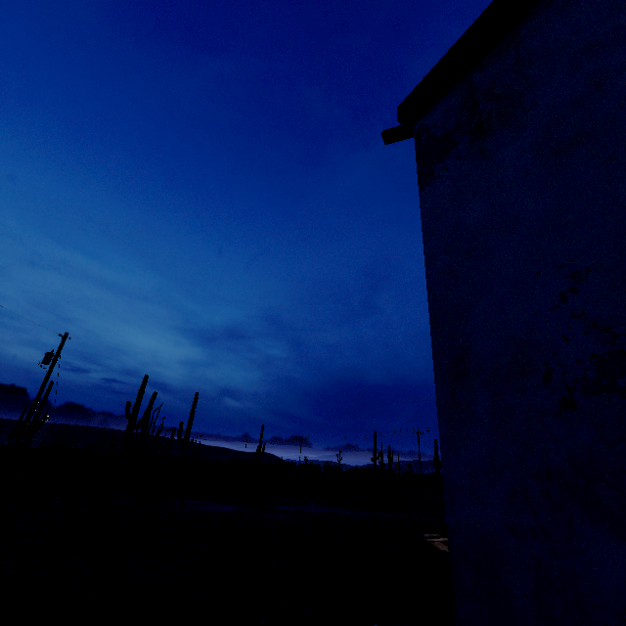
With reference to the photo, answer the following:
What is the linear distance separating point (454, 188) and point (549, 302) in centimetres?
98

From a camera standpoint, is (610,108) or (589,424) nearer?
(589,424)

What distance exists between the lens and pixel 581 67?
1473 millimetres

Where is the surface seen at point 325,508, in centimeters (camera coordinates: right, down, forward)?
(64, 1022, 1639)

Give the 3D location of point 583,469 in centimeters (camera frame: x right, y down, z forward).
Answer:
(91, 53, 105)

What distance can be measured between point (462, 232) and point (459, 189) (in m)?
0.32

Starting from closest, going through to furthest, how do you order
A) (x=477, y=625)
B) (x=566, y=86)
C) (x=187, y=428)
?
(x=477, y=625) → (x=566, y=86) → (x=187, y=428)

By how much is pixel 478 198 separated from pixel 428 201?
389 mm

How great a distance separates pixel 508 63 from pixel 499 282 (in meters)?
1.42

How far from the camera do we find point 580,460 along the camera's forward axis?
1.07m

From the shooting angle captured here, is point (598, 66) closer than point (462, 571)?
No

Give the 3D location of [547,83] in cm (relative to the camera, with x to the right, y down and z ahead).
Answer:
(120, -118, 160)

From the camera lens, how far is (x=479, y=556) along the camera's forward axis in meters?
1.24

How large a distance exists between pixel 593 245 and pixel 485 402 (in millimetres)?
755

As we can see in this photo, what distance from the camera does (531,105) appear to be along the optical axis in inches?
64.7

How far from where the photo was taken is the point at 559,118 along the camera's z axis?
4.89ft

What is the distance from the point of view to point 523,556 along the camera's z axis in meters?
1.12

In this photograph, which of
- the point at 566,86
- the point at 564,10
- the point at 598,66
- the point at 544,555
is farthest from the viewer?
the point at 564,10

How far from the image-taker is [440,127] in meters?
2.23

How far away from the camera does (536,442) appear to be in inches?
46.8

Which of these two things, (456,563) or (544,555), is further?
(456,563)

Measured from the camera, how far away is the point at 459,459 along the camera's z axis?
142cm

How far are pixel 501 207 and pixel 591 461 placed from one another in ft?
3.89
